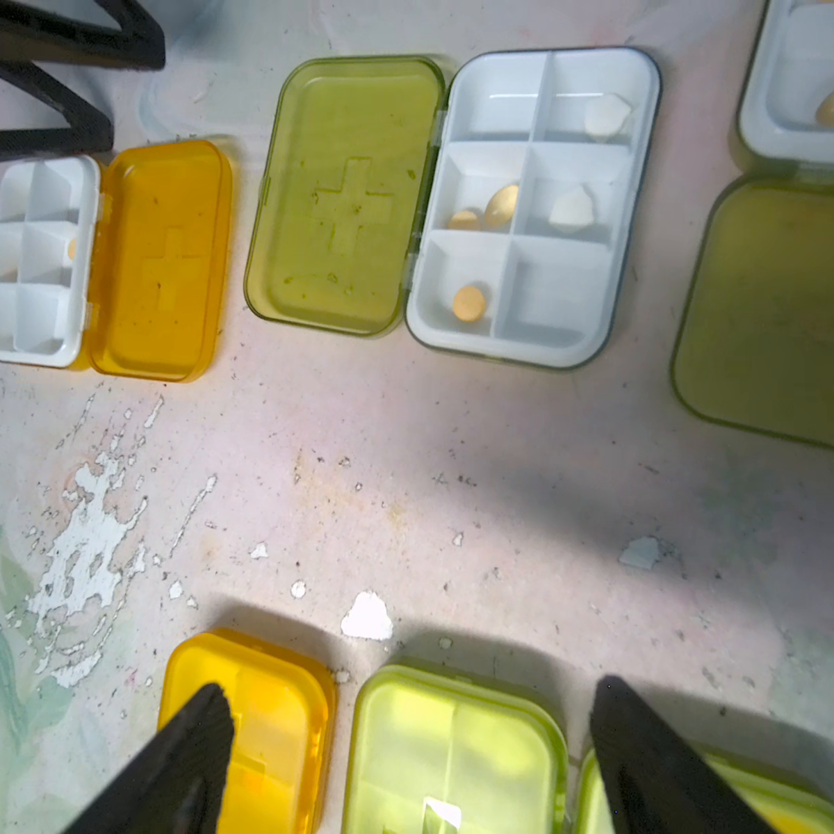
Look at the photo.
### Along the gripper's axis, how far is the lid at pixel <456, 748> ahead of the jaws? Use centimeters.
3.0 cm

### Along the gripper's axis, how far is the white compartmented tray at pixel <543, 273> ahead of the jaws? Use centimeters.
9.8 cm

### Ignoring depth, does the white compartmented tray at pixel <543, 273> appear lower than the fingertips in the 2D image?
no

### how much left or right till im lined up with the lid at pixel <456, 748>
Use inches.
0.7 in to the right

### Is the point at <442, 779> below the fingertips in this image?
yes

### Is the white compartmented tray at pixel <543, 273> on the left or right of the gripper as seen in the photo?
right

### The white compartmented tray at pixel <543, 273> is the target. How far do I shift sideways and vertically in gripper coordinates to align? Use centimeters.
4.7 cm to the right; 6.1 cm up

